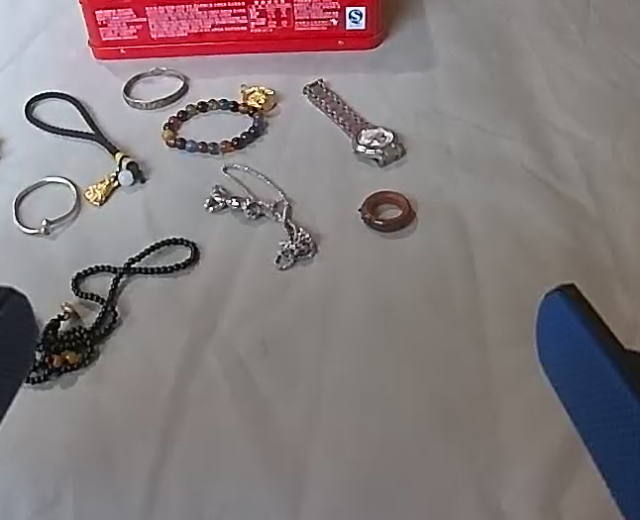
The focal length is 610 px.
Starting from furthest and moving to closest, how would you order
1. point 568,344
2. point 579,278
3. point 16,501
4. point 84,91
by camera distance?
point 84,91, point 579,278, point 16,501, point 568,344

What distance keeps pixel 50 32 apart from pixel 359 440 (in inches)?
17.89

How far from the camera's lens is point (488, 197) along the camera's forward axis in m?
0.362

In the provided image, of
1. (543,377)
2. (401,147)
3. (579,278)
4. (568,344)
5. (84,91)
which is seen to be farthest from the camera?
(84,91)

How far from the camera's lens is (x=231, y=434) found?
0.273 meters

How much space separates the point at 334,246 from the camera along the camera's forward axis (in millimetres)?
341

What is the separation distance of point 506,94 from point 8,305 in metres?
0.402

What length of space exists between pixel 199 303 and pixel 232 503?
0.110m

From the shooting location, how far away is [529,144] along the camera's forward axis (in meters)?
0.392

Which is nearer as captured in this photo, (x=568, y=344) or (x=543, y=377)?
(x=568, y=344)

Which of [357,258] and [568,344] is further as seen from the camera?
[357,258]

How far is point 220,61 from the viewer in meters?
0.457

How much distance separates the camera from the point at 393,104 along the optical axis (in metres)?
0.419

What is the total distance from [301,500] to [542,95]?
334 millimetres

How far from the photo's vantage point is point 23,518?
24.0cm

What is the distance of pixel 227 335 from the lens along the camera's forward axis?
30.5cm

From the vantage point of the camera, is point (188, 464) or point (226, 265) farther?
point (226, 265)

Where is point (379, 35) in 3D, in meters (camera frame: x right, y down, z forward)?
(0.051, -0.185, 0.479)

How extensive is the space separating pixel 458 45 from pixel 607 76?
0.129 m

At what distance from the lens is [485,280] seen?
12.79 inches

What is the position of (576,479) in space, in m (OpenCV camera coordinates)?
(0.117, 0.107, 0.253)

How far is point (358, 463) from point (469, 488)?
51mm

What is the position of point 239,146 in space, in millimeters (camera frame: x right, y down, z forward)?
(-53, -74, 391)
